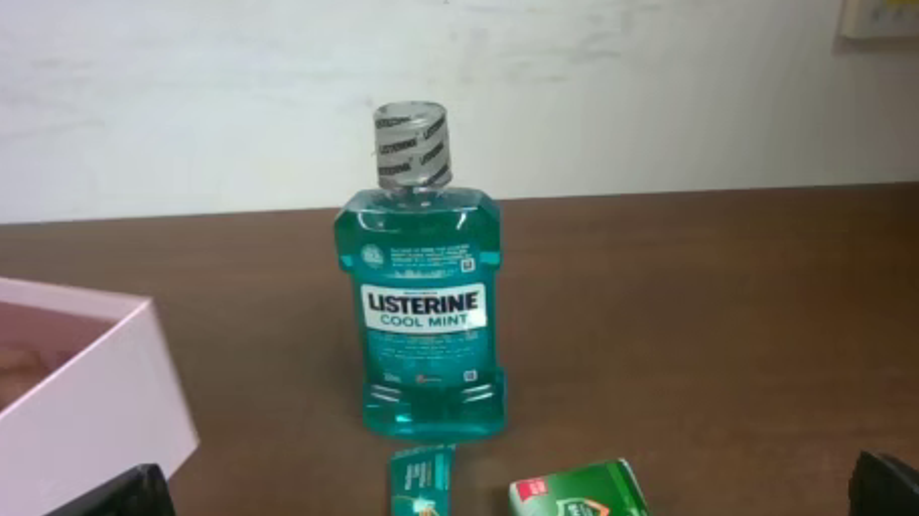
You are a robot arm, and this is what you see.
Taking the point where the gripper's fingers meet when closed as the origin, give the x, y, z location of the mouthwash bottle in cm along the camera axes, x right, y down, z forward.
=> (-3.1, -4.9, 20.3)
